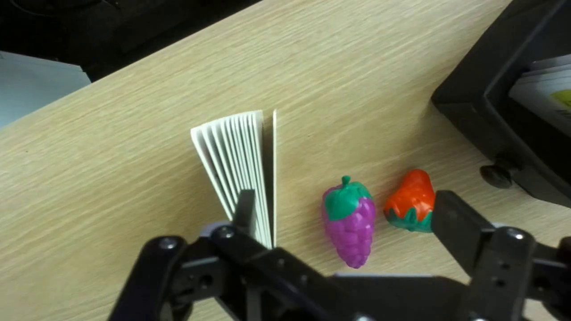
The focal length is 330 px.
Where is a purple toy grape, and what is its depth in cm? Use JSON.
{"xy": [350, 227], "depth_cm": 25.0}
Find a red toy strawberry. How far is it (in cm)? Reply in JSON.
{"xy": [412, 198], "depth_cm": 25.7}
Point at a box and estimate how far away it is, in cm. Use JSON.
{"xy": [468, 93], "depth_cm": 22.6}
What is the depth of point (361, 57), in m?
0.271
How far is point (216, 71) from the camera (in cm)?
26.9
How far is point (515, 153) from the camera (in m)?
0.226
